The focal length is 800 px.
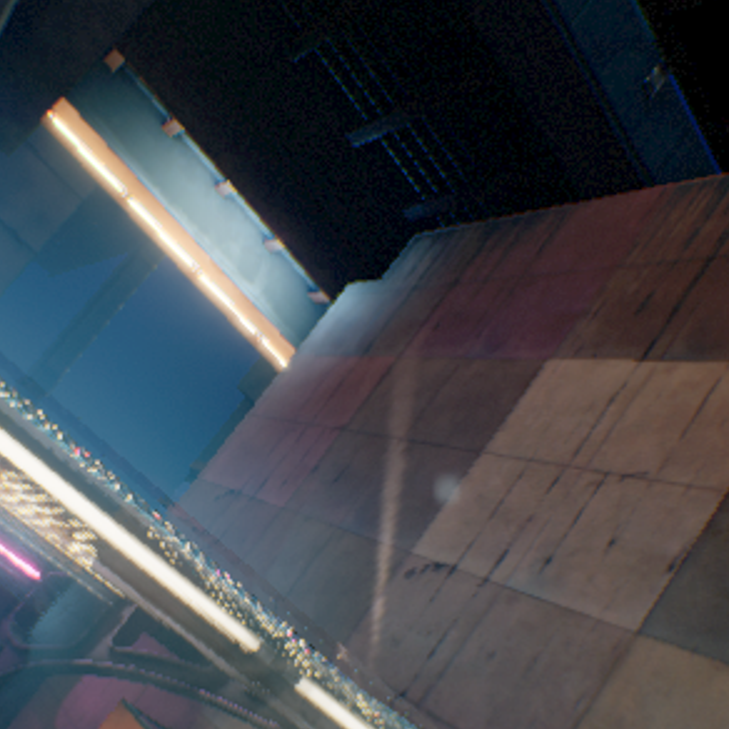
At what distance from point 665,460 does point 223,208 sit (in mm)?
13719

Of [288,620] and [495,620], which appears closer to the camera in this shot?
[495,620]

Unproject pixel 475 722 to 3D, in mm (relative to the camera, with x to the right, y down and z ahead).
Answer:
(1004, 3283, 7090)

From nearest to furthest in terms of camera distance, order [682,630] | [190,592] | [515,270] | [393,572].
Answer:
[190,592], [682,630], [393,572], [515,270]

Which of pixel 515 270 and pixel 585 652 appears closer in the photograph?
pixel 585 652

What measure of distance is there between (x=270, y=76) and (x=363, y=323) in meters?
4.31

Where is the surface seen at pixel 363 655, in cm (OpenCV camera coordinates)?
(-2, 323, 853)

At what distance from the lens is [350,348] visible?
559 inches

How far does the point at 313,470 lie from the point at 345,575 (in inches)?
101

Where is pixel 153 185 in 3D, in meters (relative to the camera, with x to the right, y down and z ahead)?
(-4.87, -3.92, 18.48)

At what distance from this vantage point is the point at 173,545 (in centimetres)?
282

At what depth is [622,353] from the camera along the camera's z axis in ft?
32.0

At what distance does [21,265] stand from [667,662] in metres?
30.6

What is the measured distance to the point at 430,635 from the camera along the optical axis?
8191mm

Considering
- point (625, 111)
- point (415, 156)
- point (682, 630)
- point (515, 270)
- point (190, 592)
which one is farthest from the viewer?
point (415, 156)

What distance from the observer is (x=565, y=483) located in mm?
8726

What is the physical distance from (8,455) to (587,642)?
5.97 m

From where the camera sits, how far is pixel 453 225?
52.2 feet

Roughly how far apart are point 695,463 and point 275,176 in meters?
9.24

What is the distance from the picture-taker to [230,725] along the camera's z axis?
8.92 m

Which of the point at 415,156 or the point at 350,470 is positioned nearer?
the point at 350,470

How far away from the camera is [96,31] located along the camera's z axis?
12773 mm

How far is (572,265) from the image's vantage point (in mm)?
11735
